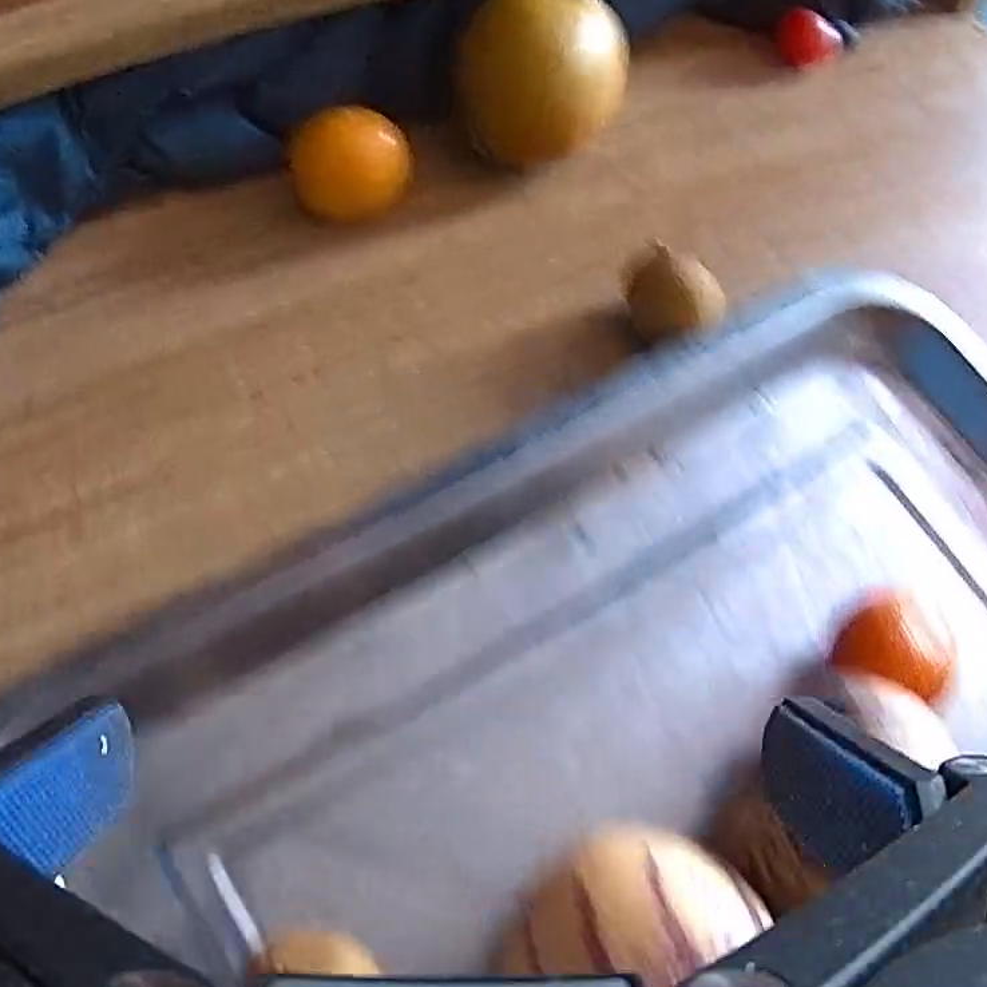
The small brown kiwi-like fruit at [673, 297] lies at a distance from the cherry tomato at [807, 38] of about 0.165 m.
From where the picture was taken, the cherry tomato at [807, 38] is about 0.340 m away.
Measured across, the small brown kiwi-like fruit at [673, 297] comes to 0.025 m.
